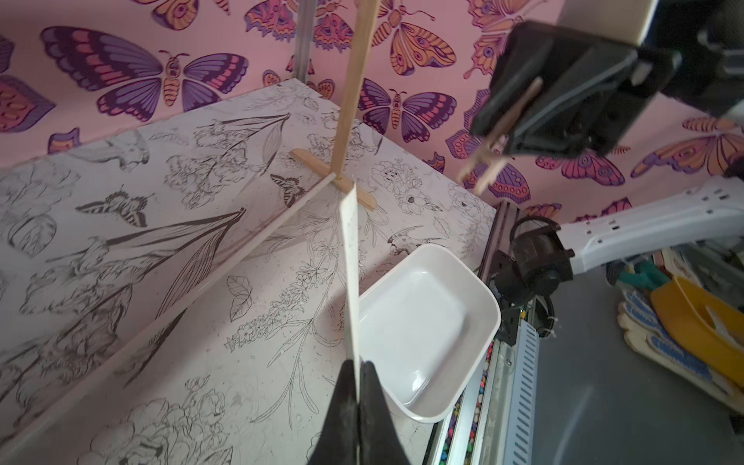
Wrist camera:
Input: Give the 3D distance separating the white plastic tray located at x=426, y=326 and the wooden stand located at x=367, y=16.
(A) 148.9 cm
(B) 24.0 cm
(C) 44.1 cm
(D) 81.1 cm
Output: C
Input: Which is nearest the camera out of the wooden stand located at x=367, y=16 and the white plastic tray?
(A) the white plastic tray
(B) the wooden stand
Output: B
